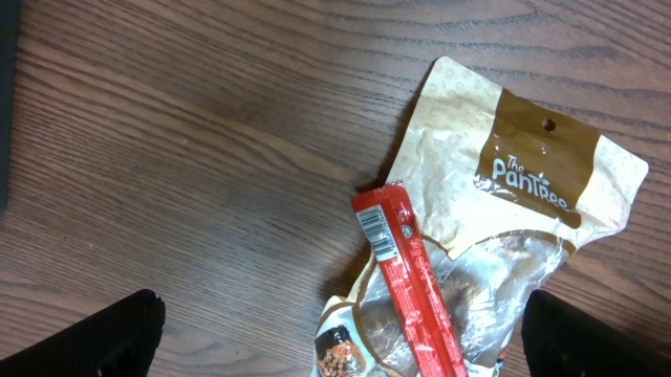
the red snack stick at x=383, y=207 L-R distance from jaws ... 28 mm right
the beige snack pouch side-to-side offset from the gripper axis ... 107 mm right
TCP advance needed to reach the beige snack pouch ... 104 mm
the red snack stick forward offset from the fingertips along the tool axis ... 105 mm
